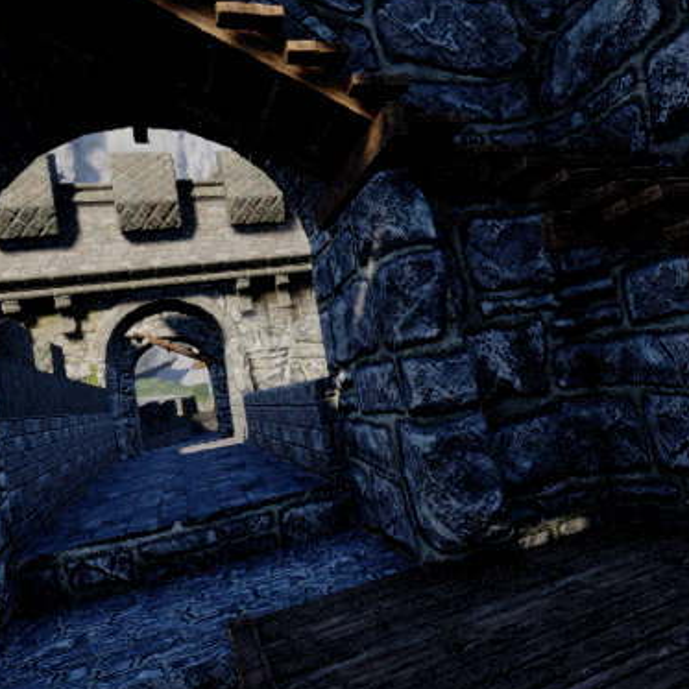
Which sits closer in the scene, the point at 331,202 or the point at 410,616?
the point at 410,616

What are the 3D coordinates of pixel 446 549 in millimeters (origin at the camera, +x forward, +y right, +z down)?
(3856, 685, 1340)

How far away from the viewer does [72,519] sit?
22.8 feet

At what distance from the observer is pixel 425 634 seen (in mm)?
3223

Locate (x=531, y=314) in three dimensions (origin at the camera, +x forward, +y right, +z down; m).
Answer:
(4.41, 1.46, -0.23)

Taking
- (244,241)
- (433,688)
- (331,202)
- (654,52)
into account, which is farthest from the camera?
(244,241)

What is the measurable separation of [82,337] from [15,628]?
10743 mm

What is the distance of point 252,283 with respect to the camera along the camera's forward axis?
1592cm

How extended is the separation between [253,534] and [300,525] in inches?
16.6

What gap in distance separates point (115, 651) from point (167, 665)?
59 cm

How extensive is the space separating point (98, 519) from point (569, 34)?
631 centimetres

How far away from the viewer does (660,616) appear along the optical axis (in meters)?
2.81

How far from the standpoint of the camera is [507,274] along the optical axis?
14.4ft

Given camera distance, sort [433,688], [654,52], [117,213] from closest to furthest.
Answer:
[433,688]
[654,52]
[117,213]

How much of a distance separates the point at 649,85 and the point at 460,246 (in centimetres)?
163

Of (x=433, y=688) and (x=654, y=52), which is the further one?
(x=654, y=52)

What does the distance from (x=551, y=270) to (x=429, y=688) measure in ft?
9.86

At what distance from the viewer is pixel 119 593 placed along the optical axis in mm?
5290

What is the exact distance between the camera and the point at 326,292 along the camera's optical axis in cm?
567

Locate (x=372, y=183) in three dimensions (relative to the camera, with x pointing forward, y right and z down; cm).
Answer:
(411, 21, -113)

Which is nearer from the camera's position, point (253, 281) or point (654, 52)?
point (654, 52)

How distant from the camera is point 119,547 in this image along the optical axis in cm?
533

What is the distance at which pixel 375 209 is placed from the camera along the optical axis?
13.4 feet
